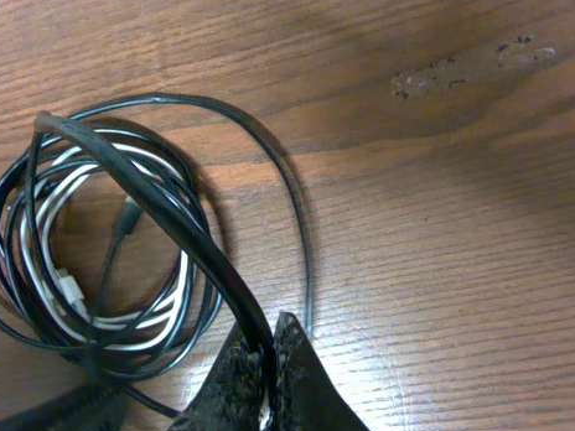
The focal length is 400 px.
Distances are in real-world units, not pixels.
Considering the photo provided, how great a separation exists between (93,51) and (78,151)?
2.66 inches

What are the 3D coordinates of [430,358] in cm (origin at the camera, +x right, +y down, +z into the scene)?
(7.5, 7.5, 21.8)

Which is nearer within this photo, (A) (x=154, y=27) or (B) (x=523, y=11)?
(B) (x=523, y=11)

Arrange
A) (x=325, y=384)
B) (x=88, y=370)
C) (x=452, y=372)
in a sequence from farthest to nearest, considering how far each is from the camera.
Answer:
(x=88, y=370)
(x=452, y=372)
(x=325, y=384)

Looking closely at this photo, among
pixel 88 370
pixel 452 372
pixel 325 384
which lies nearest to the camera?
pixel 325 384

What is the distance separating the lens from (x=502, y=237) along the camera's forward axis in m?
0.216

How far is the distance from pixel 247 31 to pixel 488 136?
147mm

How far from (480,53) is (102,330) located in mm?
266

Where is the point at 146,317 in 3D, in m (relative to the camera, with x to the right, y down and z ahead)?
(-0.084, 0.061, 0.234)

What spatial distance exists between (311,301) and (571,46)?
18.9 centimetres

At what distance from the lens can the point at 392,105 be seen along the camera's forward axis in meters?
0.225

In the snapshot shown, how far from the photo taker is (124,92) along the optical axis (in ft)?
0.797

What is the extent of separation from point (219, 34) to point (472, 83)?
145mm

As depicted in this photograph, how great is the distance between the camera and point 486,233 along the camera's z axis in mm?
217

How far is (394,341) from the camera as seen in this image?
221mm

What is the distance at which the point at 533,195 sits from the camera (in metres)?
0.215

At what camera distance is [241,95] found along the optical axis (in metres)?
0.234

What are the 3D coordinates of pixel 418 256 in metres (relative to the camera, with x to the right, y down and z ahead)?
(0.069, 0.022, 0.221)

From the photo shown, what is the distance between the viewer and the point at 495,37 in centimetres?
22.0

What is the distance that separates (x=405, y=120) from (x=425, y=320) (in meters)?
0.108

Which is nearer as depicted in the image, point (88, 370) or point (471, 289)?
point (471, 289)

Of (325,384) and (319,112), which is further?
(319,112)

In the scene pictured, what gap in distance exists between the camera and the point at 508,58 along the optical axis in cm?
21.9
